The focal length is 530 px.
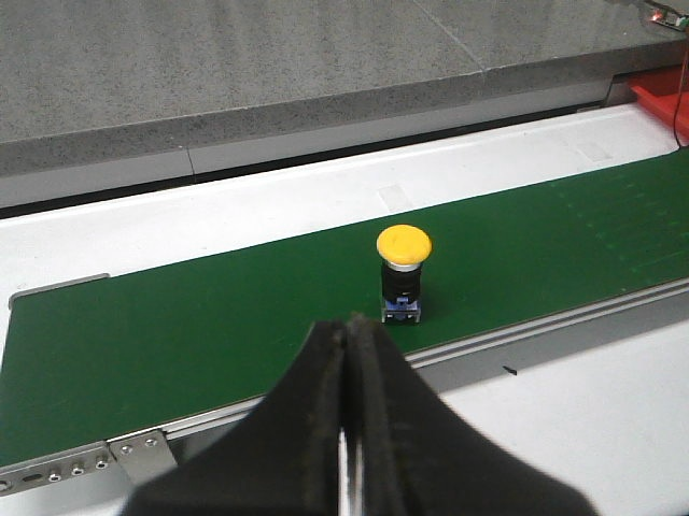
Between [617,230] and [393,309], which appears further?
[617,230]

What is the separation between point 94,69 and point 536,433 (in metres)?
0.639

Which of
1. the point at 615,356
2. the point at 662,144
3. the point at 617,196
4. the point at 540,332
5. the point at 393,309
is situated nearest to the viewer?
the point at 393,309

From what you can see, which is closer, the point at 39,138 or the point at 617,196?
the point at 617,196

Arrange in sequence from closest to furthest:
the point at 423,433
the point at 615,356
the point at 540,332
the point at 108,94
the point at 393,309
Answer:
the point at 423,433
the point at 393,309
the point at 540,332
the point at 615,356
the point at 108,94

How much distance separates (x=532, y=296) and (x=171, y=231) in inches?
15.05

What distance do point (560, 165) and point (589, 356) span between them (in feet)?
0.936

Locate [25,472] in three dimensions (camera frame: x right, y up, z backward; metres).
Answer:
(-0.201, -0.150, -0.334)

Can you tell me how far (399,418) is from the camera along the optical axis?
0.252 ft

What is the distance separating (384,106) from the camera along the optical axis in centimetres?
64.1

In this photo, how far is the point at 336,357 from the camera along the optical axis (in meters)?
0.098

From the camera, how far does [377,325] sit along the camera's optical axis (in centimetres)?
10.9

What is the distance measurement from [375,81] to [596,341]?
37.1 cm

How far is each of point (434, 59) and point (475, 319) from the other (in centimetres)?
38.9

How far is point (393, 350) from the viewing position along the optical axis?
0.324 feet

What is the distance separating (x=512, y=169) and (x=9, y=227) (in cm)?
59.2

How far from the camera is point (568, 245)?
0.463 metres

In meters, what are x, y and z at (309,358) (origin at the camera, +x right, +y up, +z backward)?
(-0.007, -0.023, -0.098)

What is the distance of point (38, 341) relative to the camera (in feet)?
1.319

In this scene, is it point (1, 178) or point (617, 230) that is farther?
point (1, 178)

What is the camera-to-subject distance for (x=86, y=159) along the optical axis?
0.585 m

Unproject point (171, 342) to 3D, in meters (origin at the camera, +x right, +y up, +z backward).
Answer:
(-0.131, -0.082, -0.400)

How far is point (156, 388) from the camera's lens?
0.372m
